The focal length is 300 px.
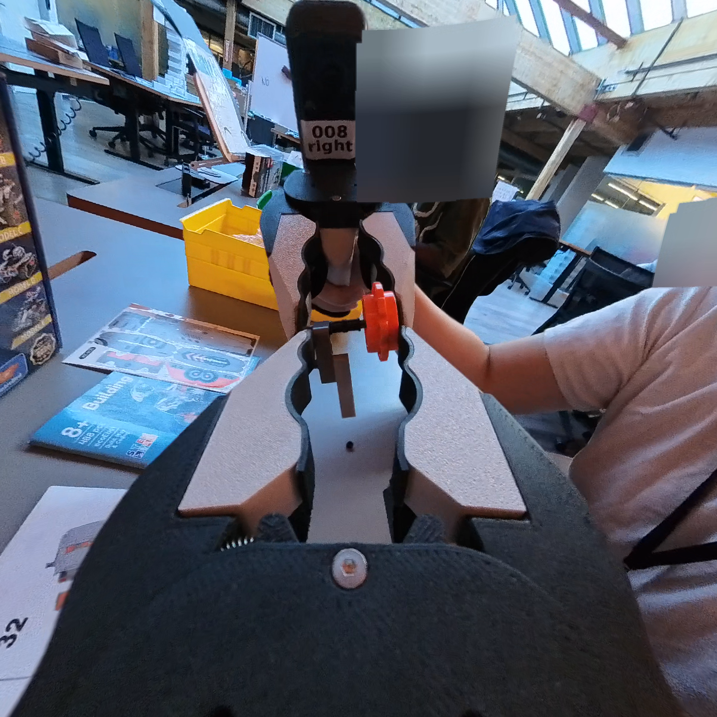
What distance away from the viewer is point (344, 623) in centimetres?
4.4

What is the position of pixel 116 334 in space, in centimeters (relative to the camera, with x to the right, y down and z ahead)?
(-28.1, -2.8, 34.9)

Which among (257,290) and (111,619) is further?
(257,290)

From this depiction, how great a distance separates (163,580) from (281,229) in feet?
0.601

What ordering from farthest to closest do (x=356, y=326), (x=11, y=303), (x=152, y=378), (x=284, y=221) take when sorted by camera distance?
(x=152, y=378) → (x=11, y=303) → (x=284, y=221) → (x=356, y=326)

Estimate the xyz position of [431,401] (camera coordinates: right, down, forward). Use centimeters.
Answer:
(2.2, 1.3, 9.0)

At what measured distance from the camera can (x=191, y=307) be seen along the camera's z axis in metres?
0.443

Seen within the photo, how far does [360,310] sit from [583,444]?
1937 mm

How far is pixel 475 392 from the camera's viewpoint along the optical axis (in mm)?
94

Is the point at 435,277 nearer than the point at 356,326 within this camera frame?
No

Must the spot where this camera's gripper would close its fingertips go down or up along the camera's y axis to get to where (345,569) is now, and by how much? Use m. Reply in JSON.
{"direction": "down", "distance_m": 0.051}

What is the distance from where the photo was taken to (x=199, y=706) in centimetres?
3.8

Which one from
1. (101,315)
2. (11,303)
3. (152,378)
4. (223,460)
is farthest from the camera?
(101,315)

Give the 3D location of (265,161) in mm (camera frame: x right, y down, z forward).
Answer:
(-337, -714, 1091)

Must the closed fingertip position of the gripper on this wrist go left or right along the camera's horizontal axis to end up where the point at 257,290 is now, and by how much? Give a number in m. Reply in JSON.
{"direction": "left", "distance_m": 0.165}

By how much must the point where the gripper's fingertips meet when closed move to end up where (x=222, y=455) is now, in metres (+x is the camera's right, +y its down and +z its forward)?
(-0.033, 0.038, -0.078)

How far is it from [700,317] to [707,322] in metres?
0.012

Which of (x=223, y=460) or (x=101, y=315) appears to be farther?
(x=101, y=315)

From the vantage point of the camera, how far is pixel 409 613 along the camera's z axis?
0.148 feet

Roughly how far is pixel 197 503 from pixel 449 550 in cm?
5.1

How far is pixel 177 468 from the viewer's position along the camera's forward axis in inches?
2.81

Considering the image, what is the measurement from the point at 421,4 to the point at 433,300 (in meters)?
6.206

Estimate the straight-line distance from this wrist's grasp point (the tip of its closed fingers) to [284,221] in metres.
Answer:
0.097

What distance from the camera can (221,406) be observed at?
0.089 metres

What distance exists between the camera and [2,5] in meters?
3.682

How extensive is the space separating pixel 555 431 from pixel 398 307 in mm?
2187

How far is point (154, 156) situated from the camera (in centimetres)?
384.9
